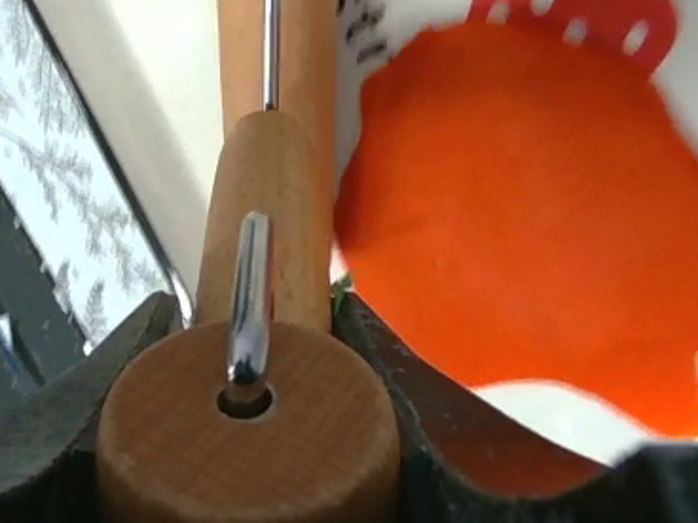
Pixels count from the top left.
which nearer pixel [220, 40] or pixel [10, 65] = pixel [220, 40]
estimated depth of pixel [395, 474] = 8 centimetres
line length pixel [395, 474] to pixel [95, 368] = 4 centimetres
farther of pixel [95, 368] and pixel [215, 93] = pixel [215, 93]
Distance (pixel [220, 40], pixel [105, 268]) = 15 centimetres
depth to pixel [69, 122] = 30 centimetres
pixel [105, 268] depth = 32 centimetres
